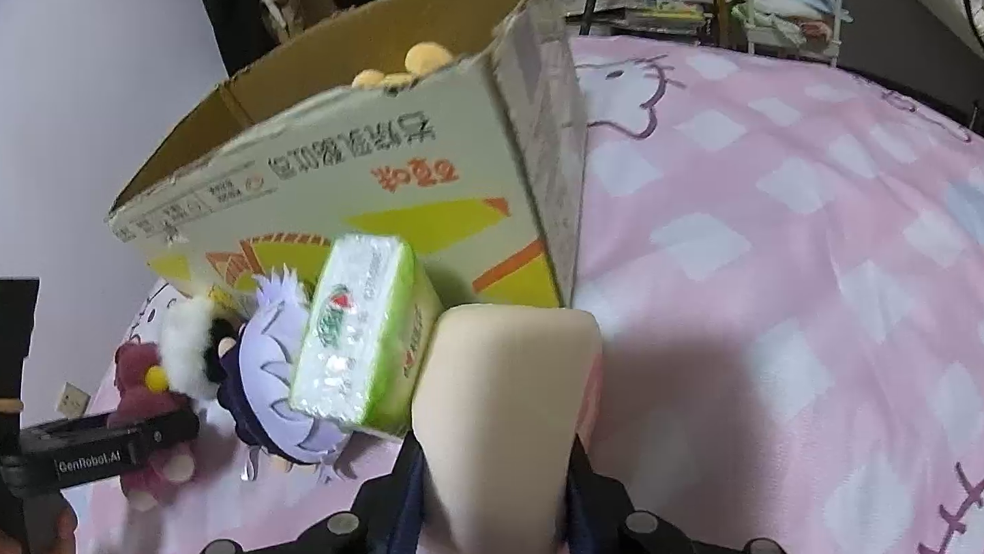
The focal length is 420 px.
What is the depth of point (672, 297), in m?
0.162
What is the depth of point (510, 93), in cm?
8.9
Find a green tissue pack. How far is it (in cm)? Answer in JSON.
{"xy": [361, 336], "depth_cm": 10.5}
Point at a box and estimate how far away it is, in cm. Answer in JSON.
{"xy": [392, 170], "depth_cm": 10.7}
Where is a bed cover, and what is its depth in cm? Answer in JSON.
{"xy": [800, 292], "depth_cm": 14.4}
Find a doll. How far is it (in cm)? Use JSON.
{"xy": [275, 375], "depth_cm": 13.4}
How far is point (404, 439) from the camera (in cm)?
11.6
